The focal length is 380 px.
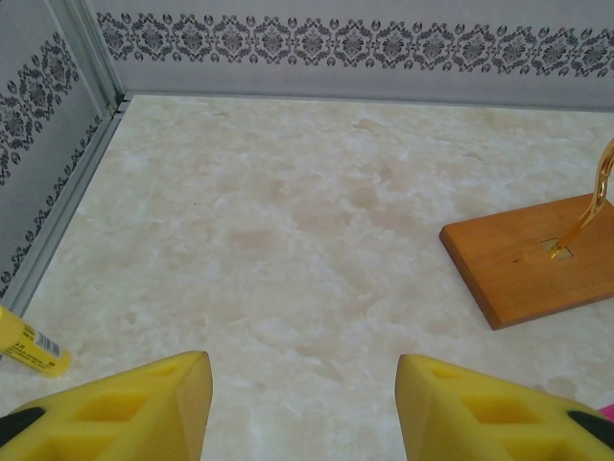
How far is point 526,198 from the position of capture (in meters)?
0.475

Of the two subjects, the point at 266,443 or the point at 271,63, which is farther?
the point at 271,63

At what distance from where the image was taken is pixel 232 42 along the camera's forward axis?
563 millimetres

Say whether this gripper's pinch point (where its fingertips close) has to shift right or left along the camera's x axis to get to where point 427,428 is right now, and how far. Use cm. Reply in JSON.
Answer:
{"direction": "right", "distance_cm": 2.4}

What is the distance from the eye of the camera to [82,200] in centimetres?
46.4

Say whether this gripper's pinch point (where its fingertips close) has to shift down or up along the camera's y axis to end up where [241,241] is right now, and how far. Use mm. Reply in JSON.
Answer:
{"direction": "up", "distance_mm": 25}

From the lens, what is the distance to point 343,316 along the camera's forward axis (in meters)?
0.378

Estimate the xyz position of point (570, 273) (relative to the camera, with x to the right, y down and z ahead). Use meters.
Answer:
(0.280, 0.041, 0.387)

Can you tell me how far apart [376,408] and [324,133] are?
36.9 cm

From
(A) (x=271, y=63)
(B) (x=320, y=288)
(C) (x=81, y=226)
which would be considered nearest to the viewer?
(B) (x=320, y=288)

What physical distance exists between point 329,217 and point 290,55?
0.285m

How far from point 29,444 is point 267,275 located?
13.81 inches

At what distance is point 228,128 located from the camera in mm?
549

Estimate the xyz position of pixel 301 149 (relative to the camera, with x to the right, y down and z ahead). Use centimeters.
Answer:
(0.2, -11.7, 52.3)

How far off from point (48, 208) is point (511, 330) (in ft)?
1.921

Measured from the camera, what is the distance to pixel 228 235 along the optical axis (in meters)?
0.436

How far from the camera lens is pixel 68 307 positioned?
0.380 m

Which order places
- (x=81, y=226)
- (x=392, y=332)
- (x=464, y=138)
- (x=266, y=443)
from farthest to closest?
(x=464, y=138) > (x=81, y=226) > (x=392, y=332) > (x=266, y=443)

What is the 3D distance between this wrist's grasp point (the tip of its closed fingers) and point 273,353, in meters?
0.274

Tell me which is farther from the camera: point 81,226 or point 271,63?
point 271,63

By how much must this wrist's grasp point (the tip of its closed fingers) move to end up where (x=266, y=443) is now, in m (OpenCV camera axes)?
(-0.029, 0.139, 0.217)

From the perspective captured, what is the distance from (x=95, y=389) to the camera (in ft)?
0.232

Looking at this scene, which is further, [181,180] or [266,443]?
[181,180]

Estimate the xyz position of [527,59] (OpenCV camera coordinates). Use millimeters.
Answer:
(342, -263, 563)

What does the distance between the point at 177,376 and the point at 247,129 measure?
50.8 cm

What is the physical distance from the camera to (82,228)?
43.9 centimetres

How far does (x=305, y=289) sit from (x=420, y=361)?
0.314m
